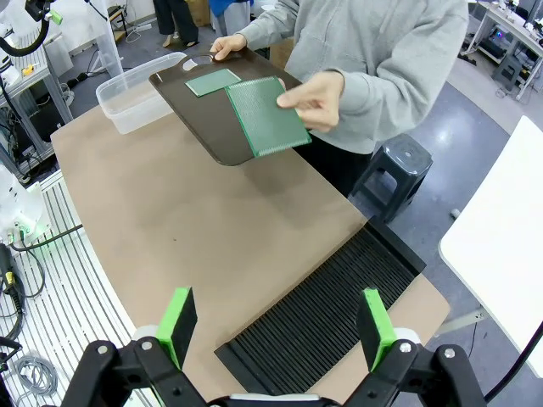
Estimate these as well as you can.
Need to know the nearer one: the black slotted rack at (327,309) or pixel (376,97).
pixel (376,97)
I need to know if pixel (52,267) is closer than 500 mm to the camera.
no
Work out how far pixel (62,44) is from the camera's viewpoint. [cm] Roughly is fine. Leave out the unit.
209
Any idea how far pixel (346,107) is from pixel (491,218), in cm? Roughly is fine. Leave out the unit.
66
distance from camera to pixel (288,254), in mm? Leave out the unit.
689
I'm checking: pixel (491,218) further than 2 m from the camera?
no
